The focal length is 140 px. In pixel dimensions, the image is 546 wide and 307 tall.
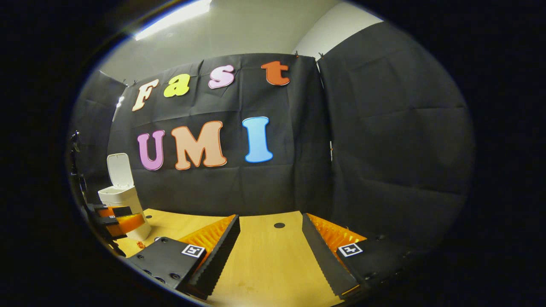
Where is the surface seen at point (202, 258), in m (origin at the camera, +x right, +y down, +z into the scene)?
(-0.043, 0.067, 0.063)

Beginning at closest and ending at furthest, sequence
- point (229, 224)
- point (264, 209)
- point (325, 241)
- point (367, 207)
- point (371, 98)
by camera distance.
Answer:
point (325, 241) < point (229, 224) < point (371, 98) < point (367, 207) < point (264, 209)

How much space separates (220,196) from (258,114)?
0.620 meters

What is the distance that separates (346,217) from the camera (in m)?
0.806

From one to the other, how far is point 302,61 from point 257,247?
4.694 feet

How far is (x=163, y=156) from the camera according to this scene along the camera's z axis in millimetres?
731

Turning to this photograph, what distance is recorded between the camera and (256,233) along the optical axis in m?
0.566

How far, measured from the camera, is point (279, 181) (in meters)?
0.845

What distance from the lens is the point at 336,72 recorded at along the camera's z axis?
2.271ft

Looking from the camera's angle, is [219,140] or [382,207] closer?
[382,207]

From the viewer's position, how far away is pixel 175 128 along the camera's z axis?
0.734 metres

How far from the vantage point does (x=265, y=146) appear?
834 mm

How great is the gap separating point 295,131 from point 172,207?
1003mm

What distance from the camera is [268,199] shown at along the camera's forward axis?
849mm

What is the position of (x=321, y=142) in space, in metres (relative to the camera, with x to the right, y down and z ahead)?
(0.350, -0.186, 0.894)

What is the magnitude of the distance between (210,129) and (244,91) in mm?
367

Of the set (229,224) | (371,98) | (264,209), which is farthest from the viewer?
(264,209)

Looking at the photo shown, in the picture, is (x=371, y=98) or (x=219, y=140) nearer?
(x=371, y=98)

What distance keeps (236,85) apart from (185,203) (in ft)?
3.120

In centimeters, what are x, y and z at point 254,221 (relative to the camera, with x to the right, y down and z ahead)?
(-7.9, 32.7, 68.3)

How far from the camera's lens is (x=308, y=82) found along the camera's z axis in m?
0.854

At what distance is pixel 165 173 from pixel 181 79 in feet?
2.684
